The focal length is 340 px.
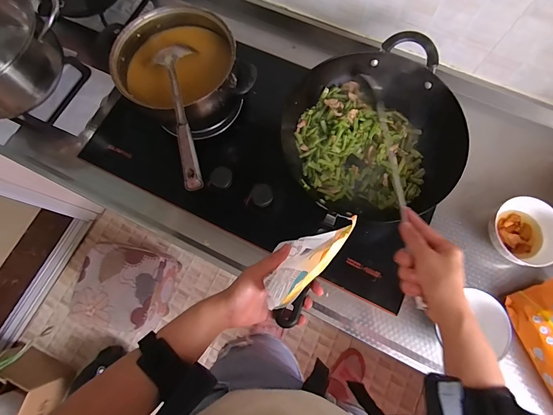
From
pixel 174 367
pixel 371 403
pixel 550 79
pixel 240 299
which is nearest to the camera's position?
pixel 174 367

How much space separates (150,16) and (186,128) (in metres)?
0.29

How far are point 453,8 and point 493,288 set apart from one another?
1.751 ft

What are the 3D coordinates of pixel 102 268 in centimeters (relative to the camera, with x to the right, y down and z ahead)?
(-56.3, 18.9, 114.7)

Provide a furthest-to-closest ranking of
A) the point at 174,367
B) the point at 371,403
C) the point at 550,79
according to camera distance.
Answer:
the point at 550,79 → the point at 371,403 → the point at 174,367

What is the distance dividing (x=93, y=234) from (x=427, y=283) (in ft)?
4.51

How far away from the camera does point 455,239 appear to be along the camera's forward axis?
68.5cm

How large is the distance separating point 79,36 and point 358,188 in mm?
770

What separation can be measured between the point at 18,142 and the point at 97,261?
1.461 ft

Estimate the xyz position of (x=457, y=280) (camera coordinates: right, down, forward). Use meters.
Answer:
(0.210, 0.082, 0.400)

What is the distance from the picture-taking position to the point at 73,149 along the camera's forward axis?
0.85 m

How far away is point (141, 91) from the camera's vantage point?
2.154 ft

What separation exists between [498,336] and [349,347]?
2.658 feet

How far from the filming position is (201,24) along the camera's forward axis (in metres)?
0.70

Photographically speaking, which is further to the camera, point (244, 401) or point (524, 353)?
point (524, 353)

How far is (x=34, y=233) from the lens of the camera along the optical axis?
4.597 ft

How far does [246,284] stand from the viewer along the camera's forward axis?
0.48 meters

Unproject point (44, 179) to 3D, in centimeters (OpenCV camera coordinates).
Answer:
(-79.0, -10.2, 117.5)

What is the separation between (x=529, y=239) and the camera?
2.158ft

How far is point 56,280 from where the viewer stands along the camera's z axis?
1.37 meters

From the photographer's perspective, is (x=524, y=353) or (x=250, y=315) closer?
(x=250, y=315)

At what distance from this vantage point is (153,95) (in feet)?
2.13

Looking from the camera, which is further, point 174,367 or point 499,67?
point 499,67
